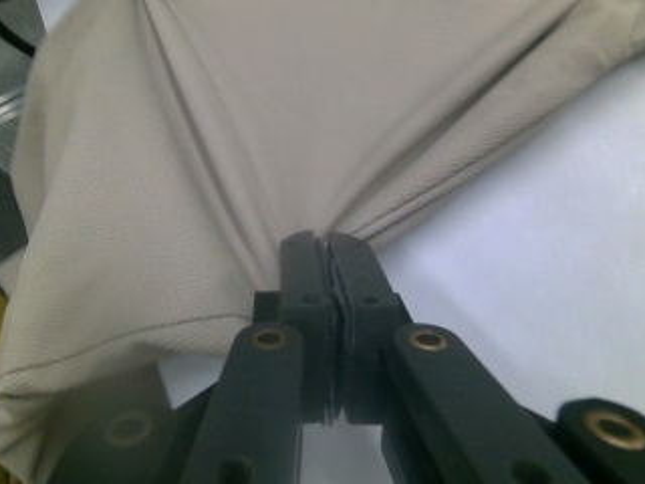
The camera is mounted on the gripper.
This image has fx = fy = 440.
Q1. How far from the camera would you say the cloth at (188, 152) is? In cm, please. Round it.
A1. 13 centimetres

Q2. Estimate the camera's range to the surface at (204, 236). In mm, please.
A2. 111 millimetres

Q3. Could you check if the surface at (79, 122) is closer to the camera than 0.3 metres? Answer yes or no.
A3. Yes

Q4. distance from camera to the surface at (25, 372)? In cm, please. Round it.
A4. 9 centimetres

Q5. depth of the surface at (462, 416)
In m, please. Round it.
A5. 0.06 metres

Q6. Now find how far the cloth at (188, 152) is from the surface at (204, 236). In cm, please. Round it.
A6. 4 centimetres

